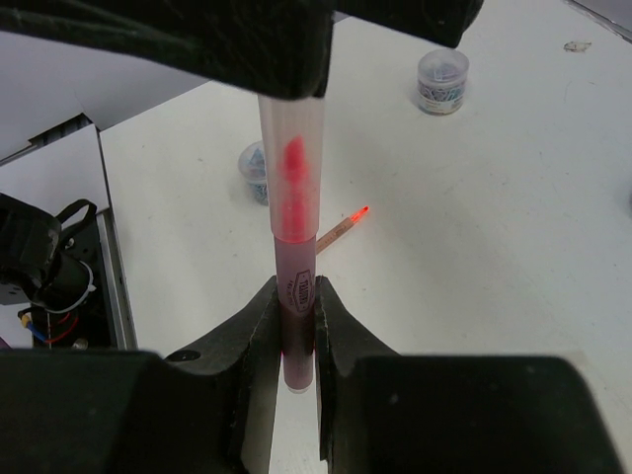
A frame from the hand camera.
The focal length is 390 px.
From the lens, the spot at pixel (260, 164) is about 442 mm away.
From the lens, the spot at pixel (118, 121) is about 661 mm away.
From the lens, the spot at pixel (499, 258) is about 387 mm away.
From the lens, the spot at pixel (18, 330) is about 458 mm away.
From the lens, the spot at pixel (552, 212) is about 399 mm away.
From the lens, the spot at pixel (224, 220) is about 476 mm away.
